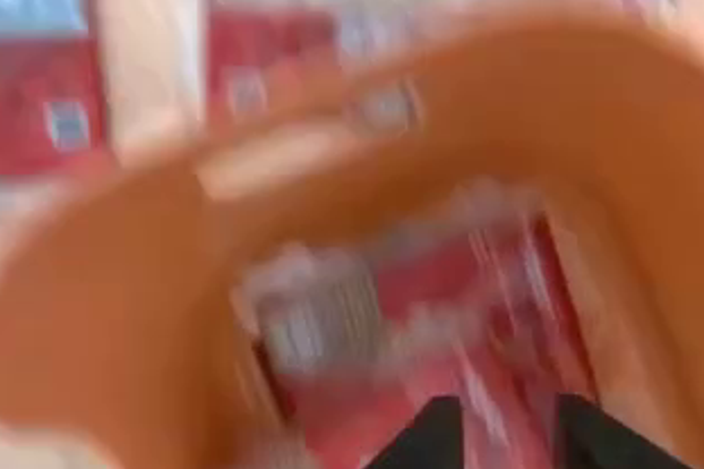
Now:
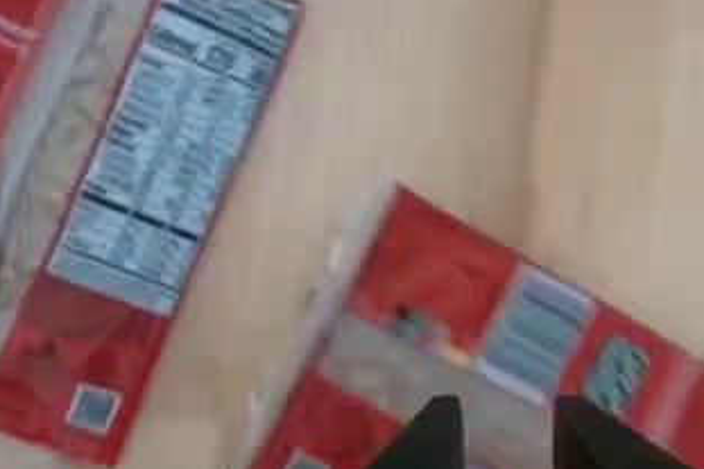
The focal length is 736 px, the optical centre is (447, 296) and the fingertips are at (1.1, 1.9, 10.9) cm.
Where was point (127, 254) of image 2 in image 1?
[34, 2]
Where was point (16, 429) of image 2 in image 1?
[27, 169]
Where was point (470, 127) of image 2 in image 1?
out of view
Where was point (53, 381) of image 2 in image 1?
[32, 120]
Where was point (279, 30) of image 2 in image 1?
out of view
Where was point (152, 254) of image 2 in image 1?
out of view
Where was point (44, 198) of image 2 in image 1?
out of view
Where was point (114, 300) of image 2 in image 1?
[41, 37]
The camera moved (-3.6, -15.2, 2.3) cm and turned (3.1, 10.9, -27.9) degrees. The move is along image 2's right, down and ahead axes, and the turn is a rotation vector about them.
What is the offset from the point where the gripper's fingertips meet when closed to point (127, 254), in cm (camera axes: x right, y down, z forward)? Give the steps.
Same point in image 1: (34, 2)
Lens distortion: small
With the camera's turn undone = (34, 2) rotated by (-3.1, -10.9, 27.9) degrees = (52, -189)
Disparity in y = -189 − 254 = -443 px
Pixels from centre = -189 − 296 = -485 px
Depth = (focal length × move down − pixels from centre × move ahead) ÷ disparity = (736 × (-15.2) − (-485) × 2.3) ÷ (-443) = (-11187.2 − (-1115.5)) ÷ (-443) = -10071.7 ÷ (-443) = 22.7 cm
Right of the camera = (x − centre x) × depth ÷ focal length = (127 − 447) × 22.7 ÷ 736 = -9.9 cm
Down from the camera = (y − centre y) × depth ÷ focal length = (254 − 296) × 22.7 ÷ 736 = -1.3 cm
From the fingertips = (right, down, depth) − fingertips = (-9.9, -1.3, 22.7) − (1.1, 1.9, 10.9) = (-11.0, -3.2, 11.8) cm
Would closing now pinch that exact spot? no
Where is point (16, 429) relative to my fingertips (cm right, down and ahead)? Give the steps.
Same point in image 1: (27, 169)
Lens distortion: small
With the camera's turn undone = (27, 169) rotated by (-3.1, -10.9, 27.9) degrees = (-51, -42)
Disparity in y = -42 − 429 = -471 px
Pixels from centre = -42 − 296 = -338 px
Depth = (focal length × move down − pixels from centre × move ahead) ÷ disparity = (736 × (-15.2) − (-338) × 2.3) ÷ (-471) = (-11187.2 − (-777.4)) ÷ (-471) = -10409.8 ÷ (-471) = 22.1 cm
Right of the camera = (x − centre x) × depth ÷ focal length = (16 − 447) × 22.1 ÷ 736 = -12.9 cm
Down from the camera = (y − centre y) × depth ÷ focal length = (429 − 296) × 22.1 ÷ 736 = 4.0 cm
From the fingertips = (right, down, depth) − fingertips = (-12.9, 4.0, 22.1) − (1.1, 1.9, 10.9) = (-14.0, 2.1, 11.2) cm
Would closing now pinch that exact spot? no
